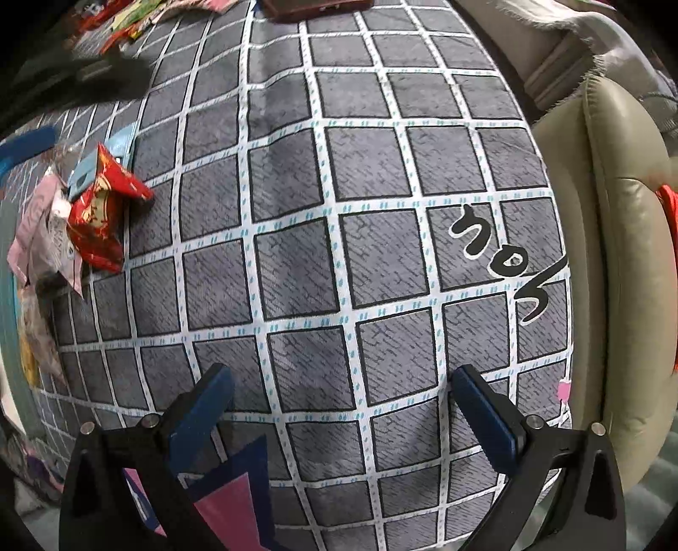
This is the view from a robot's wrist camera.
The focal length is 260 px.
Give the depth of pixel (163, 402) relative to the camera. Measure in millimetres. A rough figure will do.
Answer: Approx. 142 millimetres
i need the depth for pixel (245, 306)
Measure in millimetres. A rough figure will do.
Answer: Approx. 142 millimetres
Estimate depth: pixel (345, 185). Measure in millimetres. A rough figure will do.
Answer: Approx. 139 millimetres
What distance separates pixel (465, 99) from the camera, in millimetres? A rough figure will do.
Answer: Approx. 138 millimetres
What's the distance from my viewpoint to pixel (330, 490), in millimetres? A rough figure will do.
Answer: Approx. 143 millimetres
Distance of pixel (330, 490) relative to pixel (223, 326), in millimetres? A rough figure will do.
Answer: Approx. 133 millimetres
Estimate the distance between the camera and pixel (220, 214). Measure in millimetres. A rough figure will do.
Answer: Approx. 142 millimetres
